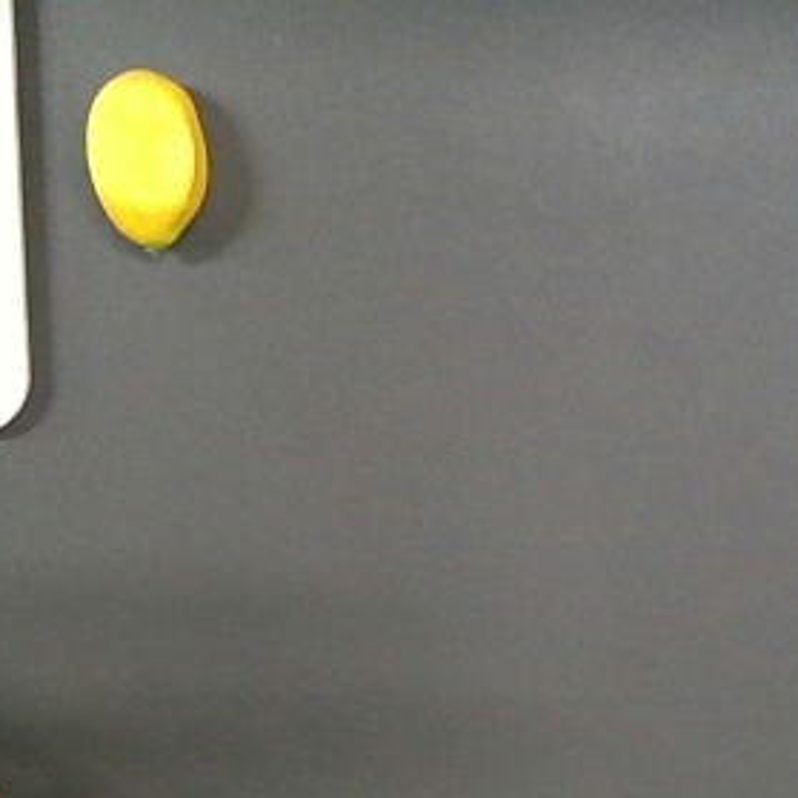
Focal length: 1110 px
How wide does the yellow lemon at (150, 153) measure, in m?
0.057 meters.
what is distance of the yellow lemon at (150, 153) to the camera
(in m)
0.535 meters.
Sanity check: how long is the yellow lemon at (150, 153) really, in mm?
80 millimeters.
